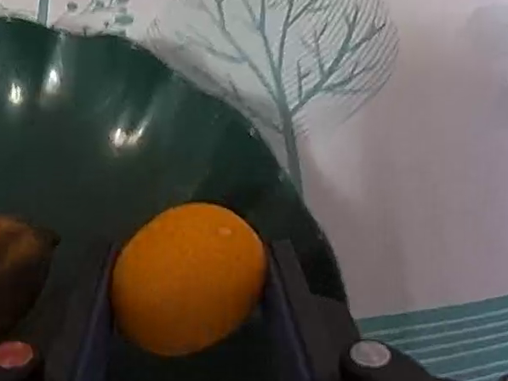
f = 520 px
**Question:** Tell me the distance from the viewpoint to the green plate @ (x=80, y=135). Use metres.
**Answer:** 0.166

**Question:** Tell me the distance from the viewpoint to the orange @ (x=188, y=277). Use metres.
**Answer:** 0.101

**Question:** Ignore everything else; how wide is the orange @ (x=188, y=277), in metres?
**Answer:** 0.035

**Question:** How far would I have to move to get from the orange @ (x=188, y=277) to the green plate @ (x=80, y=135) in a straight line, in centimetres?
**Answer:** 7.8

